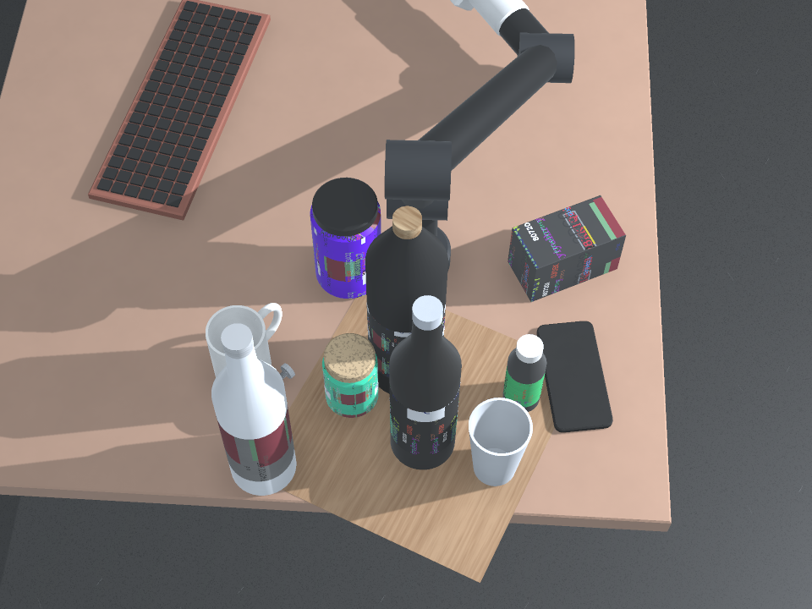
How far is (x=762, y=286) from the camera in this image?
261.5cm

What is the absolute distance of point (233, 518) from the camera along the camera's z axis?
2.359 m

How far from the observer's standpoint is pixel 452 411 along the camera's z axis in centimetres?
143.5

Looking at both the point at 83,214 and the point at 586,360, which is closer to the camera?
the point at 586,360

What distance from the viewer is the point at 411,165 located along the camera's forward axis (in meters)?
1.415

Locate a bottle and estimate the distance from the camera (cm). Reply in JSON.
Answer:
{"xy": [424, 390], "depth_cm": 136.9}

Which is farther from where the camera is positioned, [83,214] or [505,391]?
[83,214]

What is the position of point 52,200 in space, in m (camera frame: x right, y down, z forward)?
(-0.459, -0.135, 1.726)

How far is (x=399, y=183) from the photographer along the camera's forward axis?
1420mm

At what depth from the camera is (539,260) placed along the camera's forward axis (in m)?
1.591

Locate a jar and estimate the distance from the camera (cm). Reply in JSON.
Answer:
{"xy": [343, 234], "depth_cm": 152.9}

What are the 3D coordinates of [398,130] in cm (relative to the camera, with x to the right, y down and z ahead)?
(-1.0, -23.4, 178.9)

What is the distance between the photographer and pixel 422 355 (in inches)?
52.88

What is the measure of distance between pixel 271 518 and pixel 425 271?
1.101m

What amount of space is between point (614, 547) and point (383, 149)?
36.88 inches

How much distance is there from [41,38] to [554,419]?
2.986ft

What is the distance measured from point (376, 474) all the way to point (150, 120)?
1.938 feet

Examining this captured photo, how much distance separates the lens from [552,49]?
5.692 feet

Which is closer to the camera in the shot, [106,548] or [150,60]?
[150,60]
